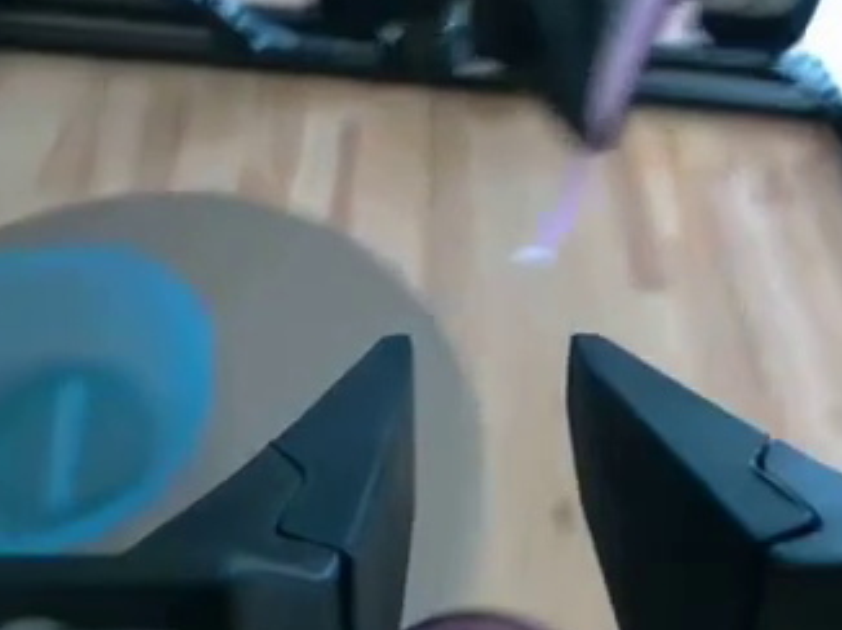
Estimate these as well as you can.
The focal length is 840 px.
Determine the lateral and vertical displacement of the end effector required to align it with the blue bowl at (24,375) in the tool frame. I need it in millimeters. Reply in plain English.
In the end effector's frame, pointing the fingers straight at the blue bowl at (24,375) calls for a shift of 239 millimeters left and 184 millimeters down.
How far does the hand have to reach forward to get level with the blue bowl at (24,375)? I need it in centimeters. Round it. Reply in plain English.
The approach depth from the fingertips to the blue bowl at (24,375) is about 32 centimeters.
